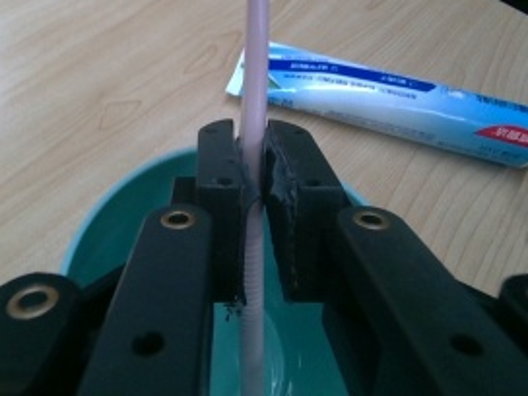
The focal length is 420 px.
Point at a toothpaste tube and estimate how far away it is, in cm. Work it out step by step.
Position in the image: (402, 105)
Endpoints: (413, 141), (427, 82)
Span in the image = √((427 - 413)² + (141 - 82)²) = 61 px
Physical span ≈ 3.6 cm
Distance from the camera = focal length · physical span / span in the image = 420 · 3.6 / 61 = 24.8 cm
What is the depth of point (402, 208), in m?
0.24
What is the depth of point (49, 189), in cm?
21.6
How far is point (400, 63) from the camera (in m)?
0.31
